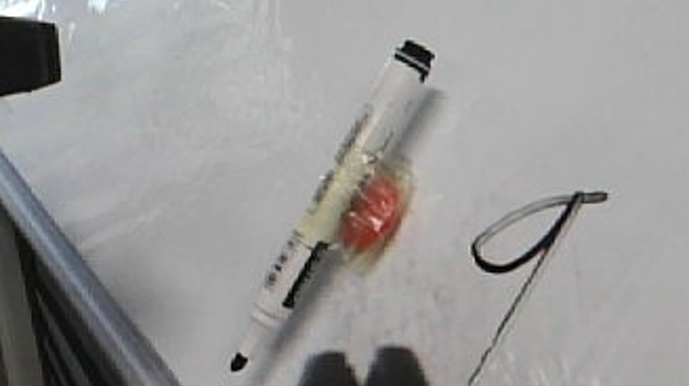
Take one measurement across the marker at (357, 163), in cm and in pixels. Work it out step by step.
Actual span ≈ 13.4 cm
Edge pixels: (241, 368), (424, 47)
Span in the image = √((424 − 241)² + (368 − 47)²) = 369 px
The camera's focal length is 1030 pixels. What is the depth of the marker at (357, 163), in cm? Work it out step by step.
Depth = focal length × actual span / span in the image = 1030 × 13.4 / 369 = 37.4 cm
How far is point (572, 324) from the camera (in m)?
0.302
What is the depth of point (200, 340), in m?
0.426
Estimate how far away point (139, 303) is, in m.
0.472
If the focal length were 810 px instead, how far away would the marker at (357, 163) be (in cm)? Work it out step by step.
Depth = focal length × actual span / span in the image = 810 × 13.4 / 369 = 29.4 cm
